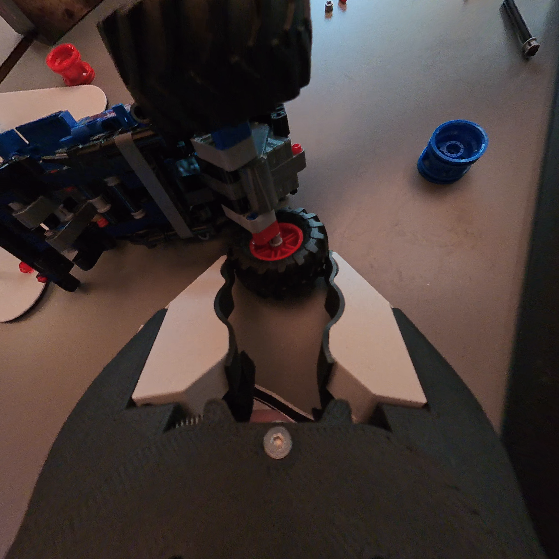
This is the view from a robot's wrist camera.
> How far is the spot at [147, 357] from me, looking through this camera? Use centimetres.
The spot at [147, 357] sits about 7.2 centimetres away.
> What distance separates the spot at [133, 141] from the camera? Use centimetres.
Looks like 9.6 centimetres.
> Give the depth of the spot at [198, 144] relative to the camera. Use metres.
I'd estimate 0.084 metres.
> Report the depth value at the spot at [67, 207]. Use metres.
0.131 metres, roughly.
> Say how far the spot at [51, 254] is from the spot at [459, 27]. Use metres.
Roughly 0.340 metres in a straight line.
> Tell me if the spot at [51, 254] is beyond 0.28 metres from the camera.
no
